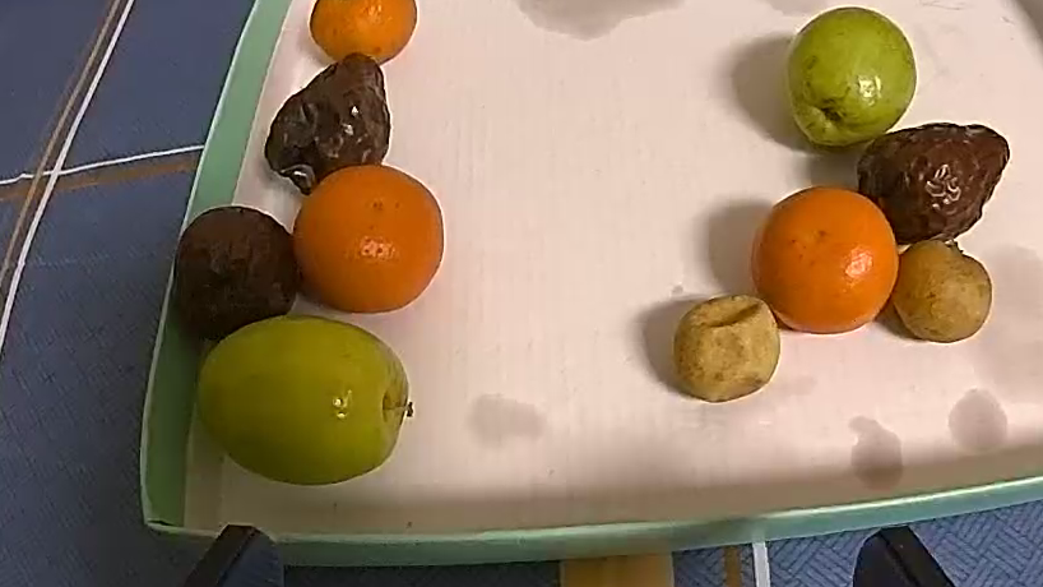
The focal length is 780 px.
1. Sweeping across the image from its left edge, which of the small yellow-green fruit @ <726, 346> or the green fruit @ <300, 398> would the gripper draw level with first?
the green fruit
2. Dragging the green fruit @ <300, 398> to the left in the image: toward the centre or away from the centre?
away from the centre
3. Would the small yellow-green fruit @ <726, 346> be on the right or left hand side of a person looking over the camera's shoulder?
right
